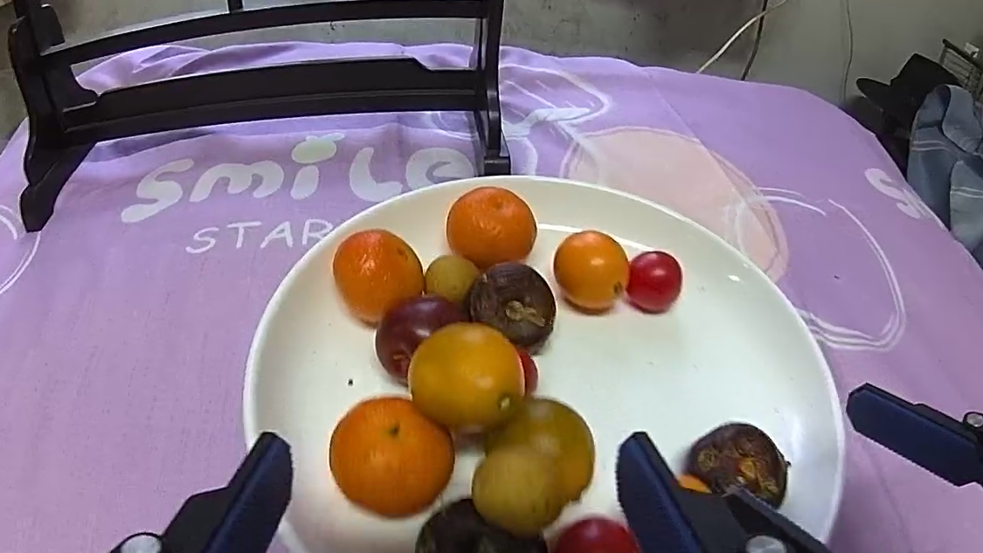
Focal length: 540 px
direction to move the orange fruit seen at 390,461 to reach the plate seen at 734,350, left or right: right
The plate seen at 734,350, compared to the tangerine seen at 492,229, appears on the right side in the image.
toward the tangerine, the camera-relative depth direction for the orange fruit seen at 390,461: farther
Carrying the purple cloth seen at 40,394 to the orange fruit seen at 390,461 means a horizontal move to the right in the frame.
